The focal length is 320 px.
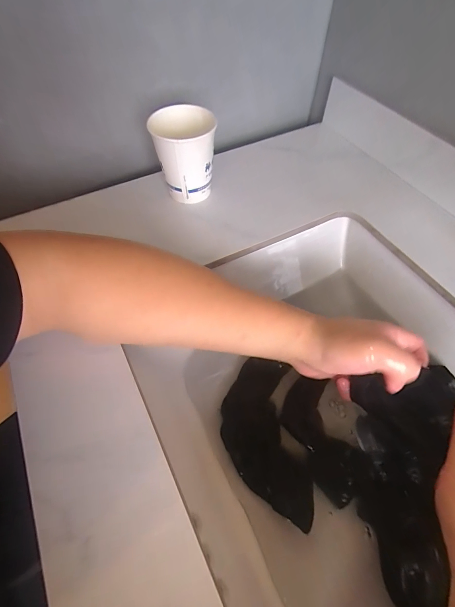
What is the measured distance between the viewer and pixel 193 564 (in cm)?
19.7

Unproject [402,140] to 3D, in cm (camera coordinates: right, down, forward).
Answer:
(21.1, -19.6, 38.0)

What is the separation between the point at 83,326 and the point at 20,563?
0.378 meters

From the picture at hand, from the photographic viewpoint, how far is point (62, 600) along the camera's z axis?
0.609 ft

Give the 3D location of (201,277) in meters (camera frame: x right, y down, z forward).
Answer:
(-0.021, -0.022, 0.258)

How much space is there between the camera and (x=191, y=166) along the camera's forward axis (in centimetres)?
33.7

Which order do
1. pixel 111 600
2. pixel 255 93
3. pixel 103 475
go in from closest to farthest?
pixel 111 600 → pixel 103 475 → pixel 255 93

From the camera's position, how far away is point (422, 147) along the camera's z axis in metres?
0.364

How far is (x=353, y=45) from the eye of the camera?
15.54 inches

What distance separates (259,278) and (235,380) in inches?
4.90

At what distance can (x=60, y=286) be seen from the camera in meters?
0.229

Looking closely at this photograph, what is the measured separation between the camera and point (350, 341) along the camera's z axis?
255 millimetres

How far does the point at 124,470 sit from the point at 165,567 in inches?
2.52

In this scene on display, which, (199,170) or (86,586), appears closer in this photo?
(86,586)

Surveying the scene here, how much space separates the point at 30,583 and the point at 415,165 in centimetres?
70.0

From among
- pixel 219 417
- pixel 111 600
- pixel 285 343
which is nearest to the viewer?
pixel 111 600

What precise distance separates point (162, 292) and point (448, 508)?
0.250 m

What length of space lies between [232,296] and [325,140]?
31.4 centimetres

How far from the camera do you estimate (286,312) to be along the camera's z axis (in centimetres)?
28.1

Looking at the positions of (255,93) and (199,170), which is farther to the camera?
(255,93)

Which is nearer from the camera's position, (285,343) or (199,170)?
(285,343)

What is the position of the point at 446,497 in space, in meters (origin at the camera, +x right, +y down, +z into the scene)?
(0.151, 0.133, 0.217)

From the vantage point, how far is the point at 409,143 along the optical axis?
374 mm
